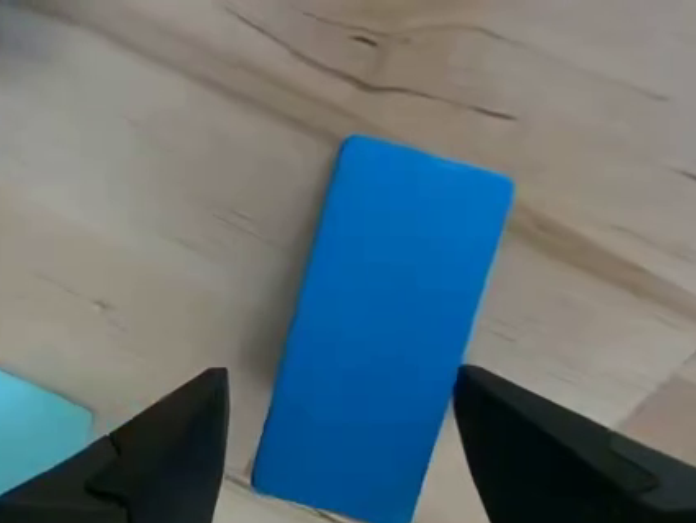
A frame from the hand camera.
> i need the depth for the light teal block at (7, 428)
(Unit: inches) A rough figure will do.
about 5in
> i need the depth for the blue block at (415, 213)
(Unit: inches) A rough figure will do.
about 3in
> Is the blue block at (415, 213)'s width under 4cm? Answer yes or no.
yes
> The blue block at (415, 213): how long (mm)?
about 63mm
